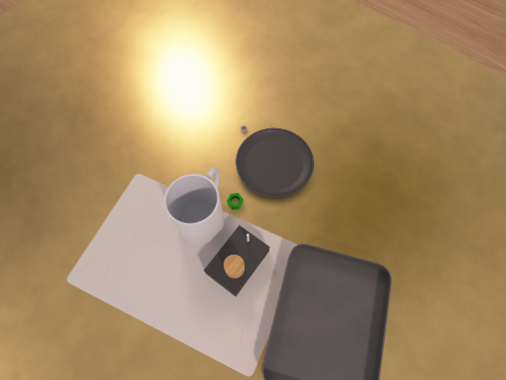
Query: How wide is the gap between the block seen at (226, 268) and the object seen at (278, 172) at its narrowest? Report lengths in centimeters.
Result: 7 centimetres.
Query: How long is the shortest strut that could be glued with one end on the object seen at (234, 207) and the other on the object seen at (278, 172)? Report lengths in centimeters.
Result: 2 centimetres.
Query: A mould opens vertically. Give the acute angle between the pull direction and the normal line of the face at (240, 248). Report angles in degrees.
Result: 0 degrees.
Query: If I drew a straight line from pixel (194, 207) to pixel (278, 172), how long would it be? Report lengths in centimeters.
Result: 17 centimetres.
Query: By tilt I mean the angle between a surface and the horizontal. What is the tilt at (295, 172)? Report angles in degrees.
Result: 1 degree.
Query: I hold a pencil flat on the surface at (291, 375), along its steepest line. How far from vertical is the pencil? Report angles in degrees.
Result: 90 degrees.
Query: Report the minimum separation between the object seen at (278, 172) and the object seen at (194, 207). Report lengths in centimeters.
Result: 5 centimetres.
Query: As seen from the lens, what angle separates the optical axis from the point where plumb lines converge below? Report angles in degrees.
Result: 23 degrees.
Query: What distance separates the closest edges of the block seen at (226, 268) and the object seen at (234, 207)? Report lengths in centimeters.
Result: 4 centimetres.
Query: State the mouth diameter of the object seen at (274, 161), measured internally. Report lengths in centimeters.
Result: 14 centimetres.
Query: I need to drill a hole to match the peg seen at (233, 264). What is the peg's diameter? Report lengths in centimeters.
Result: 3 centimetres.
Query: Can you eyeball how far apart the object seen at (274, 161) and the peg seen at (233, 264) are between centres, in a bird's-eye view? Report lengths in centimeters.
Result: 21 centimetres.
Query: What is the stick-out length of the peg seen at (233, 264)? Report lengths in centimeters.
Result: 3 centimetres.
